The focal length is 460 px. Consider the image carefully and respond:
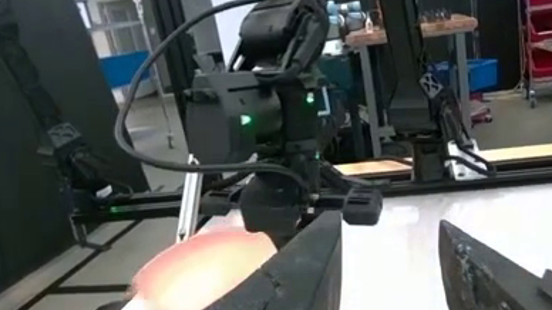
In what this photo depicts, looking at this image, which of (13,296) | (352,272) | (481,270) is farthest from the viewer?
(13,296)

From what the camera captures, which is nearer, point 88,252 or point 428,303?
point 428,303

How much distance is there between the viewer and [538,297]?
61 mm

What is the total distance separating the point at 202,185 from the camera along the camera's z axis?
76.1cm

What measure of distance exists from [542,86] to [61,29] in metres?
3.45

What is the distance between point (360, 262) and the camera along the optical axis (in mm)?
540

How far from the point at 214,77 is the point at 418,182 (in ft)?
1.39

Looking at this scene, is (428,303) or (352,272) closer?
(428,303)

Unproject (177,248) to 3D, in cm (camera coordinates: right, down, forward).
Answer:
(-12.4, 11.9, 61.2)

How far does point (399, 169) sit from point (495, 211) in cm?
19.9

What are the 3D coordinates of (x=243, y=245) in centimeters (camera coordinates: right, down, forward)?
(-4.1, 12.1, 63.2)

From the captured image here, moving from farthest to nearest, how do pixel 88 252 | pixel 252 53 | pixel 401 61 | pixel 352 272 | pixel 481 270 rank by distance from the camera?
pixel 88 252 → pixel 401 61 → pixel 352 272 → pixel 252 53 → pixel 481 270

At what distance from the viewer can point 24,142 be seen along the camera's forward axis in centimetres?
275.9

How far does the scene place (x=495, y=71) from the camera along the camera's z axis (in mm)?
3346

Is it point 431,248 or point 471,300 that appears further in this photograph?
point 431,248

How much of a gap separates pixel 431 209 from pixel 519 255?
161 millimetres

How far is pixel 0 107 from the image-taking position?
2.66m

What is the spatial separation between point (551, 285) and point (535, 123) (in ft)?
11.71

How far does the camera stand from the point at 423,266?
499mm

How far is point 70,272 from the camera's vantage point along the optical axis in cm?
267.6

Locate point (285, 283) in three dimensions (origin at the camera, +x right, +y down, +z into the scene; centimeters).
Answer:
(0.2, 2.0, 7.1)

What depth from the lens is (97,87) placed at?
10.910 ft

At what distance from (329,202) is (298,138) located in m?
0.07
